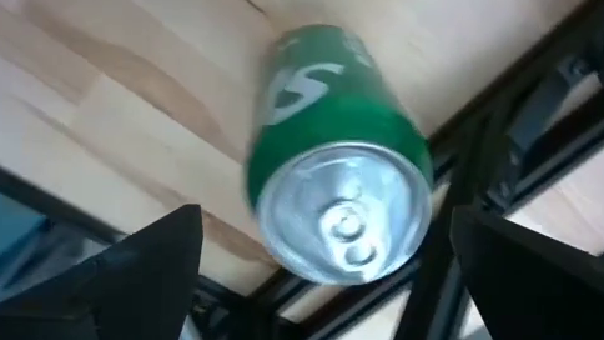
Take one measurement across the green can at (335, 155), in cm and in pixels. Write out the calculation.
Physical size ~ 5.6 cm
Edges: (251, 155), (428, 155)
Size in pixels = 428 - 251 = 177 px
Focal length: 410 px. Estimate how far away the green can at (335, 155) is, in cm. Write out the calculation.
Distance from the camera = focal length * physical size / size in pixels = 410 * 5.6 / 177 = 13.0 cm
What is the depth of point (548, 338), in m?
0.07
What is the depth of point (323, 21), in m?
0.21
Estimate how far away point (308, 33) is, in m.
0.20
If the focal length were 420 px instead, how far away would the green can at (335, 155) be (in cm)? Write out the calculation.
Distance from the camera = focal length * physical size / size in pixels = 420 * 5.6 / 177 = 13.3 cm
